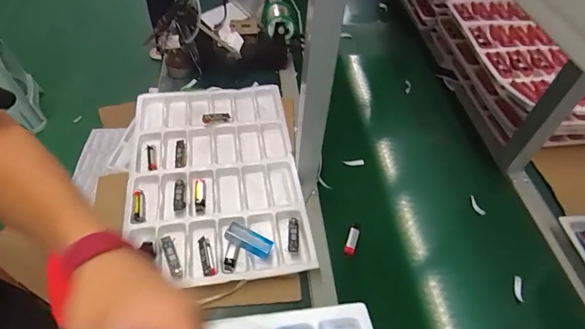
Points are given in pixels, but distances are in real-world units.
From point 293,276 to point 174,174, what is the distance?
0.29 meters

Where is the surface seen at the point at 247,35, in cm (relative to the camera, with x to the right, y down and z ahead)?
(-10.9, -31.4, 90.3)

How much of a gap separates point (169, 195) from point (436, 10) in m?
0.86

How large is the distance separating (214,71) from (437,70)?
0.60 metres

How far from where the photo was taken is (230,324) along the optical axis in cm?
39.9

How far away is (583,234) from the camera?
653mm

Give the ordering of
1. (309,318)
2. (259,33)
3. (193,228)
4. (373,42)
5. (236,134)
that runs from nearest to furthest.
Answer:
(309,318) < (193,228) < (236,134) < (259,33) < (373,42)

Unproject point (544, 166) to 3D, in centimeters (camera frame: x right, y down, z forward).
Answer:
(53.6, 0.4, 79.2)

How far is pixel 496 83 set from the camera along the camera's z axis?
816 mm

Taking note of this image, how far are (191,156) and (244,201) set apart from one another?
0.15 metres

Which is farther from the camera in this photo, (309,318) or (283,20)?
(283,20)

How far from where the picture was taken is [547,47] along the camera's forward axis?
85.3 cm

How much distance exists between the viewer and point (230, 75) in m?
0.92

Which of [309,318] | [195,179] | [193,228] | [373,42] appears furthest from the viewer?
[373,42]

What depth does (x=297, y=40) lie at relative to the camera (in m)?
0.96

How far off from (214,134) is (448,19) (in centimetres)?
71.9

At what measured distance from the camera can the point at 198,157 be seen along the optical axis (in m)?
0.76

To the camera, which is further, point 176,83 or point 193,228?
point 176,83

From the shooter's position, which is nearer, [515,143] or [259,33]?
[515,143]

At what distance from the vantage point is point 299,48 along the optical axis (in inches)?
37.45

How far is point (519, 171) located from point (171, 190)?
0.70 m

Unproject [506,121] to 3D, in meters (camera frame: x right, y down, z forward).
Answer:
(0.450, -0.091, 0.783)

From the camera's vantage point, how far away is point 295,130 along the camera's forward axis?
81.5 centimetres
